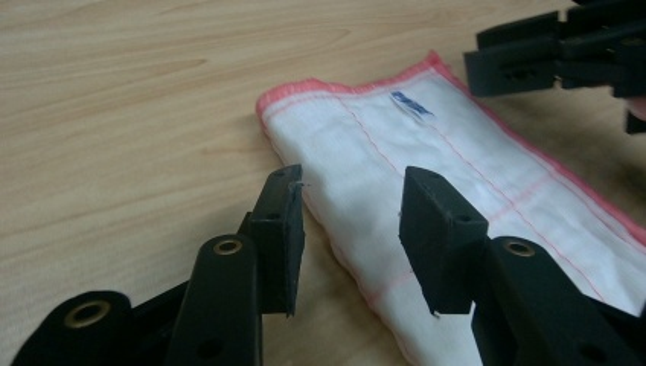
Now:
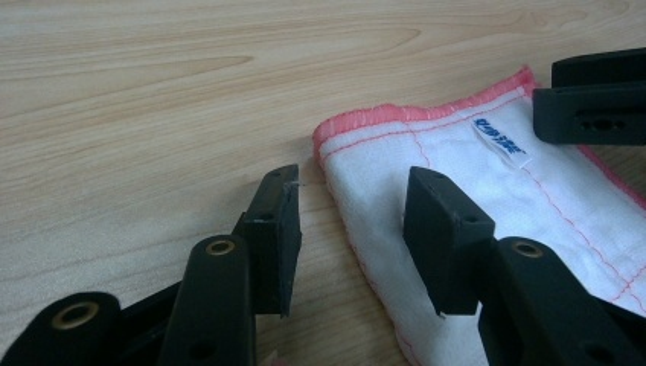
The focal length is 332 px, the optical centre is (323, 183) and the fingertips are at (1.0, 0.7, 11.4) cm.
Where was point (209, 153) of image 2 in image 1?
[174, 133]
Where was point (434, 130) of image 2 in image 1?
[359, 99]
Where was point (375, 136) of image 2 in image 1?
[303, 99]
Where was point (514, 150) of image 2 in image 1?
[423, 112]
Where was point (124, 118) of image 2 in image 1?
[102, 111]
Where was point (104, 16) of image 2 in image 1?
[78, 35]
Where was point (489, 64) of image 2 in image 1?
[409, 53]
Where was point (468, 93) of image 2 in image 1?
[388, 75]
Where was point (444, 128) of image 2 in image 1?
[366, 98]
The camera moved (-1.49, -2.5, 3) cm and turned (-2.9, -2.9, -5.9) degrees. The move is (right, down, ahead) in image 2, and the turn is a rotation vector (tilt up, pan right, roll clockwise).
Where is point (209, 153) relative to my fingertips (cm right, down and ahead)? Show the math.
Match in image 1: (174, 133)
Lens distortion: small
Corrected for the turn = (174, 133) rotated by (2.9, 2.9, 5.9) degrees = (199, 103)
Disparity in y = 103 - 153 = -50 px
Pixels from centre = 103 - 183 = -80 px
Depth = (focal length · move down - pixels from centre · move ahead) / disparity = (332 · (-2.5) - (-80) · 3) / (-50) = (-830 - (-240)) / (-50) = -590 / (-50) = 11.8 cm
Right of the camera = (x - centre x) · depth / focal length = (209 - 323) · 11.8 / 332 = -4.1 cm
Down from the camera = (y - centre y) · depth / focal length = (153 - 183) · 11.8 / 332 = -1.1 cm
From the fingertips = (right, down, depth) - fingertips = (-4.1, -1.1, 11.8) - (1.0, 0.7, 11.4) = (-5.1, -1.8, 0.4) cm
Between the fingers? no
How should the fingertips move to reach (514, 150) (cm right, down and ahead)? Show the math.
Match in image 1: (423, 112)
Lens distortion: small
Corrected for the turn = (423, 112) rotated by (2.9, 2.9, 5.9) degrees = (451, 105)
Disparity in x = 451 - 514 = -63 px
Pixels from centre = 451 - 323 = 128 px
Depth = (focal length · move right - pixels from centre · move ahead) / disparity = (332 · (-1.49) - 128 · 3) / (-63) = (-494.68 - 384) / (-63) = -878.68 / (-63) = 13.9 cm
Right of the camera = (x - centre x) · depth / focal length = (514 - 323) · 13.9 / 332 = 8.0 cm
Down from the camera = (y - centre y) · depth / focal length = (150 - 183) · 13.9 / 332 = -1.4 cm
From the fingertips = (right, down, depth) - fingertips = (8.0, -1.4, 13.9) - (1.0, 0.7, 11.4) = (7.0, -2.1, 2.5) cm
Between the fingers? no
